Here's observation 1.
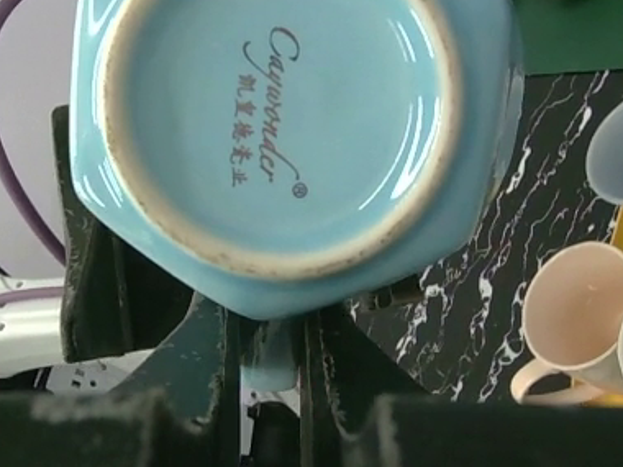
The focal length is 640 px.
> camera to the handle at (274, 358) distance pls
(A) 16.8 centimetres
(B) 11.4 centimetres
B
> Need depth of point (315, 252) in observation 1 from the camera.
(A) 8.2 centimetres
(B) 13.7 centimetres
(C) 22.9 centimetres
A
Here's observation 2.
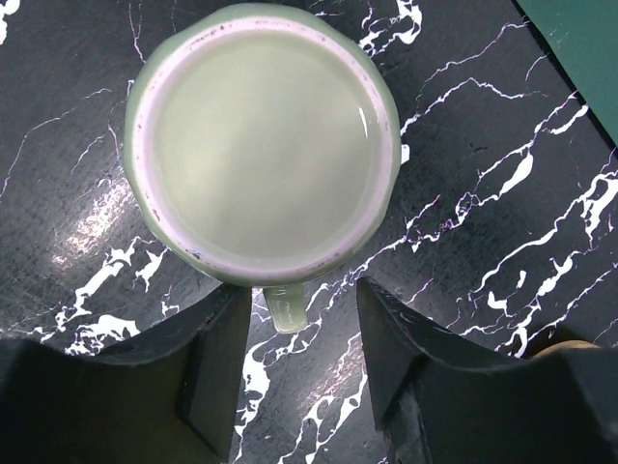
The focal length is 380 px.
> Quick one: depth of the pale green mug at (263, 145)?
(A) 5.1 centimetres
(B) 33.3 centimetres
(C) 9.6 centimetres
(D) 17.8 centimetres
C
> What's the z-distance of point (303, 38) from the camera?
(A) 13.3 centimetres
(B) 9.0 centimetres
B
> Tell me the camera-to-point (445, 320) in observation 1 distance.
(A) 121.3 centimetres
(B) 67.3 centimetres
B
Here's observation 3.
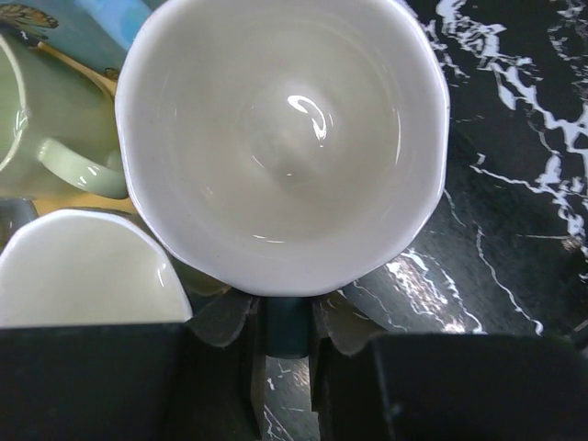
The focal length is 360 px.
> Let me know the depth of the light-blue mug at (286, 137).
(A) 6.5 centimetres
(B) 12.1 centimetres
B
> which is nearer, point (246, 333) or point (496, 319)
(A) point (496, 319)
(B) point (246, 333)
B
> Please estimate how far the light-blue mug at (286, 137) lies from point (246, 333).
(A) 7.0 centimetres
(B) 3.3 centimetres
A
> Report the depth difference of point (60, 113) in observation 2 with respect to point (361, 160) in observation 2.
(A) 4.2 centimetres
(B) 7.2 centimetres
B
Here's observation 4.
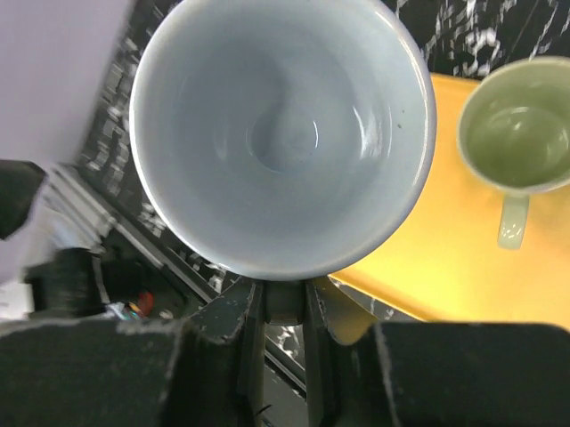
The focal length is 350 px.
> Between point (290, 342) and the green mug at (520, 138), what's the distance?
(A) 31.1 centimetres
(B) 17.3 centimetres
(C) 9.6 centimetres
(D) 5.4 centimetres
A
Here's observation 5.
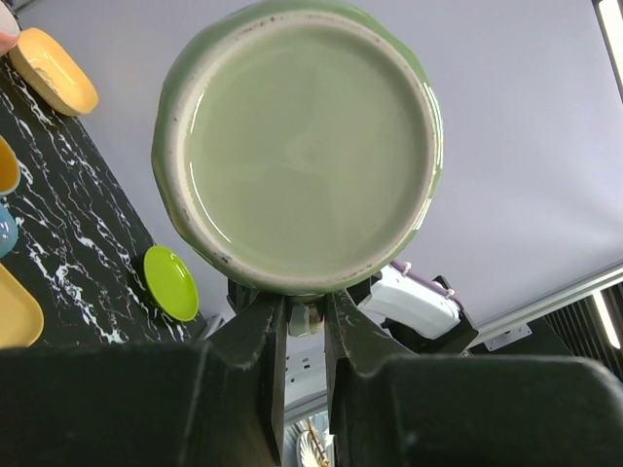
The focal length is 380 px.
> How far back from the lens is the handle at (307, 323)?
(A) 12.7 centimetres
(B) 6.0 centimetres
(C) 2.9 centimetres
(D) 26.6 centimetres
A
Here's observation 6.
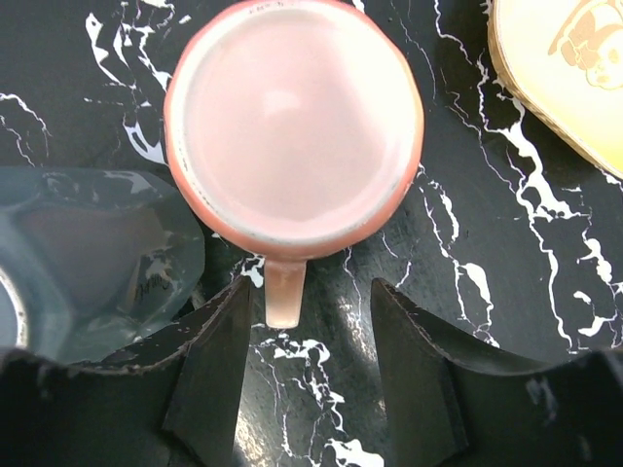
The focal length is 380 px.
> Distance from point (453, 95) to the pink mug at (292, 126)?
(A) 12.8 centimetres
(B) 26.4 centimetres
A
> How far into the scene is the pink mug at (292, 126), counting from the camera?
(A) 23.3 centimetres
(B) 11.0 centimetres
B
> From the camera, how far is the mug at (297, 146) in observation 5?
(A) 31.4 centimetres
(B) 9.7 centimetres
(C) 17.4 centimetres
B
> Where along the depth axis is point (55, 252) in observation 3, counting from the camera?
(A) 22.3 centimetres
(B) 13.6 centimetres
B
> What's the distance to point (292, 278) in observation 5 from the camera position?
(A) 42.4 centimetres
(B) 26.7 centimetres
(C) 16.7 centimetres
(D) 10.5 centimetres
D
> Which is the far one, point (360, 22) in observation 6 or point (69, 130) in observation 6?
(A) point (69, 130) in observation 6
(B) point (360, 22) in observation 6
A
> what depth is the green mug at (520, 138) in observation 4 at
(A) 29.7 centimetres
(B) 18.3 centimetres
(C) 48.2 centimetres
A
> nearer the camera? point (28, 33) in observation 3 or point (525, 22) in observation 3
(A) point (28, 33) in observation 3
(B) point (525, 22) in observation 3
A
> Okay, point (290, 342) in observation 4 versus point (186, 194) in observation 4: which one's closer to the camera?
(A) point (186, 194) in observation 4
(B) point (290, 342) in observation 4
A
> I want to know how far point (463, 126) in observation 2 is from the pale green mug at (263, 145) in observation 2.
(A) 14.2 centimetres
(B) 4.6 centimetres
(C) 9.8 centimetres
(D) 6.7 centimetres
A
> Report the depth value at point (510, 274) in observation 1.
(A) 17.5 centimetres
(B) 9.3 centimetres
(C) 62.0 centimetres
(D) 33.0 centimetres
C
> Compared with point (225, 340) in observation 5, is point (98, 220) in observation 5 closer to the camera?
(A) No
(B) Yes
A
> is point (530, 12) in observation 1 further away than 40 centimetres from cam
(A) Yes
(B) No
A
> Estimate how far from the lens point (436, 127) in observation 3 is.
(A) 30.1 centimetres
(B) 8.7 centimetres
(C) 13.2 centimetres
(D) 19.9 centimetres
B
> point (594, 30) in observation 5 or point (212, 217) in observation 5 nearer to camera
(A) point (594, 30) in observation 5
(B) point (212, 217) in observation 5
B
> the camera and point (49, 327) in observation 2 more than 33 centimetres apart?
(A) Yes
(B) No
B
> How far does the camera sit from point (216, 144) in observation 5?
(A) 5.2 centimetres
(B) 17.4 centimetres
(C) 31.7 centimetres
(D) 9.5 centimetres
D
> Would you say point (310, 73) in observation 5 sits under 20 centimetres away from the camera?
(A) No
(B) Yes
B
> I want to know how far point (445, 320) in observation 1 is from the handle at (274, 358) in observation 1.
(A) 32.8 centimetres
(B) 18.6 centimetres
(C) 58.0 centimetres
C
